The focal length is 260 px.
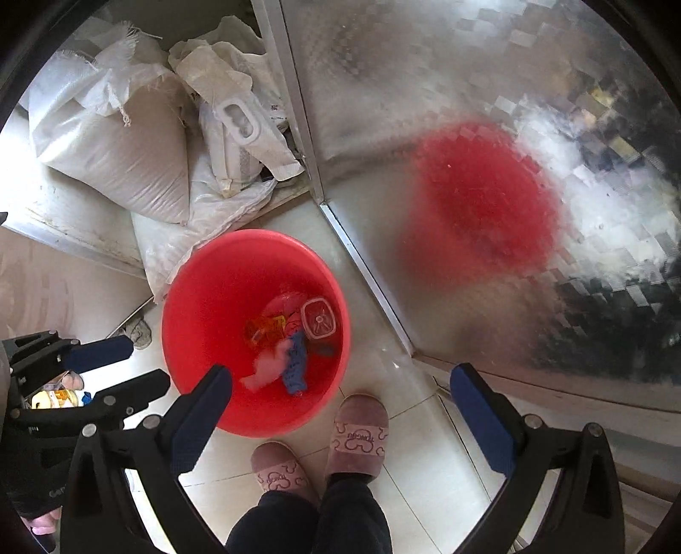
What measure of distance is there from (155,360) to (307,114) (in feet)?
2.070

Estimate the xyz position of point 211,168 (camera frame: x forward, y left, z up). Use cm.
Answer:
(38.3, 23.3, 21.0)

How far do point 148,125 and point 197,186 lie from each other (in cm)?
16.5

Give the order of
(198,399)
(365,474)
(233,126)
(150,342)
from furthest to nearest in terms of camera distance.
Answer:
(150,342), (365,474), (233,126), (198,399)

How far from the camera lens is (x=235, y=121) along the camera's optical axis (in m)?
0.286

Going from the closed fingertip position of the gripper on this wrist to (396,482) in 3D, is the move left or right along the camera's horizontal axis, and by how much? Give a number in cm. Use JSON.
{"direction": "right", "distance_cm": 11.1}

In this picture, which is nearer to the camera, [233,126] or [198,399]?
[198,399]

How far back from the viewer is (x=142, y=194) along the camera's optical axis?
0.969 ft

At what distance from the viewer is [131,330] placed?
0.494 m

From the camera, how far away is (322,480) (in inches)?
16.45

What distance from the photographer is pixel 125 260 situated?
0.333 m

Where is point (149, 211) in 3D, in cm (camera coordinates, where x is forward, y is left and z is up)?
(33.3, 32.6, 12.7)

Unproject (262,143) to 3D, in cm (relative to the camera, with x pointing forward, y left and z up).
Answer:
(31.6, 11.4, 20.5)

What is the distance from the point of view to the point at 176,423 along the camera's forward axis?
0.206 ft

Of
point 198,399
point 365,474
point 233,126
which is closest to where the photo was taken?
point 198,399

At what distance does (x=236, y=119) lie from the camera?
285 mm

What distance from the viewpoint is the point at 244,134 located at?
30.4 centimetres

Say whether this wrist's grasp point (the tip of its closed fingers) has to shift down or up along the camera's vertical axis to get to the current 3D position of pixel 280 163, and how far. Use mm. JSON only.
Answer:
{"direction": "up", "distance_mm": 227}

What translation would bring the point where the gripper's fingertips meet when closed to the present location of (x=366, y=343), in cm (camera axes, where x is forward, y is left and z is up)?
(33.1, -4.2, -6.6)

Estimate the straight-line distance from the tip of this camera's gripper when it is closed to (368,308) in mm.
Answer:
340

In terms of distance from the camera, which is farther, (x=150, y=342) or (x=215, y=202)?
(x=150, y=342)

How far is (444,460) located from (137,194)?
2.462ft

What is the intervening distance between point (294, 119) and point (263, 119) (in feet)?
0.269

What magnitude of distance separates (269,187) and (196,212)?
13.6 centimetres

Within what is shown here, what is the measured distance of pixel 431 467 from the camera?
426 mm

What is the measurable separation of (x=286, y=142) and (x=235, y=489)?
75.3 cm

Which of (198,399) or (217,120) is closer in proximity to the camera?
(198,399)
